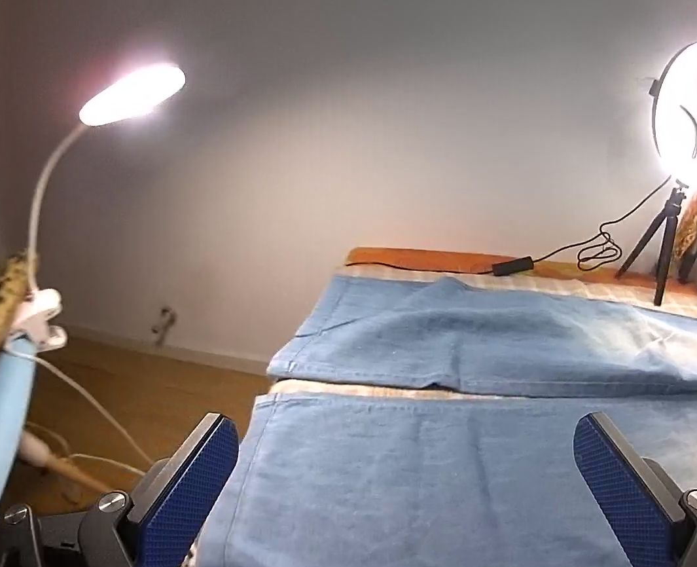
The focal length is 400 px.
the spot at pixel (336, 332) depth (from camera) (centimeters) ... 46.2
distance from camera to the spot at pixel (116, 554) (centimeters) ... 5.0
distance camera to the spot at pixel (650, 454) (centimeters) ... 27.5
